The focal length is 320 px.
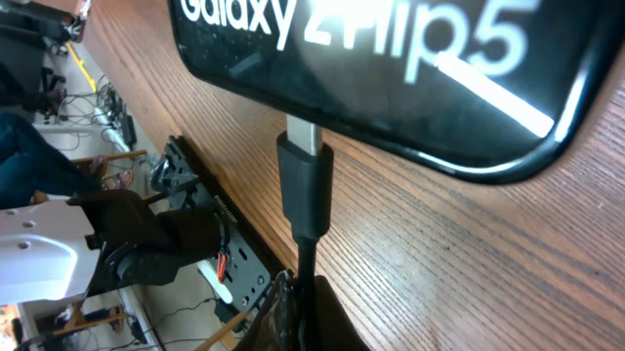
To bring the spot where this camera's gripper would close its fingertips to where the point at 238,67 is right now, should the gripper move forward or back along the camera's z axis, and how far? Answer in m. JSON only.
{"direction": "back", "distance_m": 0.039}

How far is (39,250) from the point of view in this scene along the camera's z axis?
21.3cm

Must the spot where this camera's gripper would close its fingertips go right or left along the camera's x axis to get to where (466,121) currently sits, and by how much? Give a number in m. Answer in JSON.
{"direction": "right", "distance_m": 0.017}

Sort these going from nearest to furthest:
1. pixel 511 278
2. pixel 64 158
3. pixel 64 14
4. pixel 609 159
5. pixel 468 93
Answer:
pixel 468 93
pixel 609 159
pixel 511 278
pixel 64 14
pixel 64 158

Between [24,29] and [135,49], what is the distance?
12.086ft

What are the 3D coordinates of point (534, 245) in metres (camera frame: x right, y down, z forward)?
(0.154, 0.049, 0.215)

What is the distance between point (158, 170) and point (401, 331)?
366mm

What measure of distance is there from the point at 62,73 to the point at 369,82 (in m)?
3.990

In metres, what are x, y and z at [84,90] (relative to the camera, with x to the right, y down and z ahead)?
(-1.964, -0.733, 2.735)

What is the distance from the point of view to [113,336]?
7.773 ft

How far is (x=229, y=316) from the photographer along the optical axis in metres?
1.685

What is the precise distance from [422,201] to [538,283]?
0.309 feet

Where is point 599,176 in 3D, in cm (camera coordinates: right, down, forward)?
(17.8, 0.2, 19.3)

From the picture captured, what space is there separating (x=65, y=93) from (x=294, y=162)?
3812 millimetres

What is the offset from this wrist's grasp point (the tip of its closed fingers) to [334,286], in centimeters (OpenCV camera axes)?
(2.5, 7.7, 22.0)

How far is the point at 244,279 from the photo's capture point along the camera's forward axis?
351 millimetres

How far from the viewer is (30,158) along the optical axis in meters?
1.340

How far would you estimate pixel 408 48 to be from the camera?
1.37 inches

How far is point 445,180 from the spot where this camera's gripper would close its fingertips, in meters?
0.188

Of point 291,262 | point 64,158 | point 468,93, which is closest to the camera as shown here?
point 468,93

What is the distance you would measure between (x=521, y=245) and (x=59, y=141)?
11.387ft

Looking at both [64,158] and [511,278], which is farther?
[64,158]

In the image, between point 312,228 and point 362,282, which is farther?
point 362,282

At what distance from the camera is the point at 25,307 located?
1131 millimetres

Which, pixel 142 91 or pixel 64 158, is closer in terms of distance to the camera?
pixel 142 91

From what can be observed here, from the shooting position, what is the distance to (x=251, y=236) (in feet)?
1.179

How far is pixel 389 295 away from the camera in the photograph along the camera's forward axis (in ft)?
0.921
